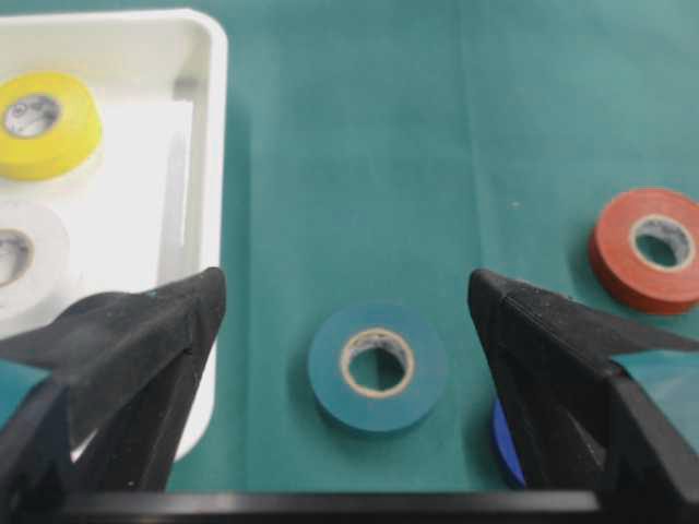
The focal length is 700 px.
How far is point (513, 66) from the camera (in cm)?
48.1
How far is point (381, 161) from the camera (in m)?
0.439
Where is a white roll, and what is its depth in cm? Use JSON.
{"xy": [39, 277], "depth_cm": 37.0}
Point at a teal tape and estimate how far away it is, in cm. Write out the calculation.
Location: (387, 326)
Opposite edges: (308, 367), (446, 367)
Size in pixels = 446 − 308 = 138 px
Actual size ≈ 7.0 cm
Depth = focal length × actual size ÷ size in pixels = 700 × 7.0 ÷ 138 = 35.5 cm
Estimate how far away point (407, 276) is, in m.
0.399
